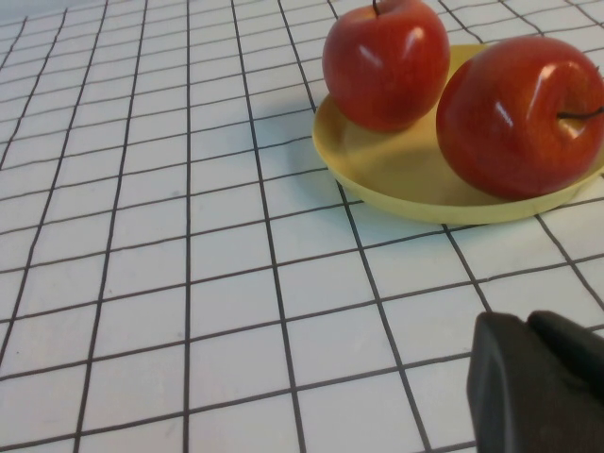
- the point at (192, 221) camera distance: 34.2 cm
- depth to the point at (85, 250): 33.7 cm
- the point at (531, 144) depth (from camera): 26.5 cm
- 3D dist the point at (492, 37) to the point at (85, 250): 34.6 cm
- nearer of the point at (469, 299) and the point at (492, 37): The point at (469, 299)
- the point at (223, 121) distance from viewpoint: 42.3 cm
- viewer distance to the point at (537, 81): 26.4 cm
